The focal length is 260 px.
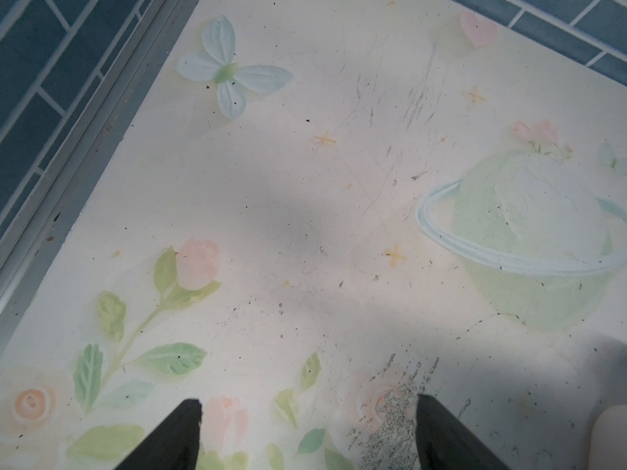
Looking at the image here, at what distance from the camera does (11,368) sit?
200 mm

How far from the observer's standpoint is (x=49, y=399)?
0.652 ft

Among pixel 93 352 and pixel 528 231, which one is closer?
pixel 93 352

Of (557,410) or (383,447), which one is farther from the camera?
(557,410)

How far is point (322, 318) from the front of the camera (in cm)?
24.5

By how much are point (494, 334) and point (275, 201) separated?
256 mm

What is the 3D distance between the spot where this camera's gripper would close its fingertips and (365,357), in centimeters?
16.7

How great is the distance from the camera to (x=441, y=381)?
248 mm

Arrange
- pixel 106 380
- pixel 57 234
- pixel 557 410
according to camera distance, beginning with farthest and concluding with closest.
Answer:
pixel 557 410
pixel 57 234
pixel 106 380

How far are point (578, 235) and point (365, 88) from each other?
11.55 inches

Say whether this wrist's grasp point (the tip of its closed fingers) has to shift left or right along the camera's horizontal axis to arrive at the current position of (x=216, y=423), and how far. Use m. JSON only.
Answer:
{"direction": "left", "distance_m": 0.079}

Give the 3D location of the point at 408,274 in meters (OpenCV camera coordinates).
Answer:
(0.096, 0.039, 0.268)

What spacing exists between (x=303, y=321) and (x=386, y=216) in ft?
0.435

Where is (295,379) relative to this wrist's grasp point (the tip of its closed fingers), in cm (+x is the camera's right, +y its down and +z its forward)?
(-1.4, 6.5, 13.7)

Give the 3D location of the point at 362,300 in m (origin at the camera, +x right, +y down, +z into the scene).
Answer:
(0.048, 0.061, 0.255)

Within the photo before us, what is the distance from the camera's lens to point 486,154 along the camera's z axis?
320mm

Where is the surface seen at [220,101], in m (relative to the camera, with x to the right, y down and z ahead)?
(-0.099, -0.131, 0.285)

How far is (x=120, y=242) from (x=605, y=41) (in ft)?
2.003

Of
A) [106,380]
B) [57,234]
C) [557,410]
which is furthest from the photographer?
[557,410]

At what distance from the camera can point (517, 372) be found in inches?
10.30

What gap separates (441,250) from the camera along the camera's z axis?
280mm

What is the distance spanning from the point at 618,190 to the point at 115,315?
1.876ft

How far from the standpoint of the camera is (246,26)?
31.2 centimetres

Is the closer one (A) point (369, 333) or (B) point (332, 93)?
(A) point (369, 333)

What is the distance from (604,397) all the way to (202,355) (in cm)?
40.6

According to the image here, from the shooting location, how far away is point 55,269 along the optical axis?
224mm

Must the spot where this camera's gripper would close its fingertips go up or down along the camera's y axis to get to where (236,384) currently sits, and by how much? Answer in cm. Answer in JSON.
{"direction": "down", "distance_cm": 6.6}
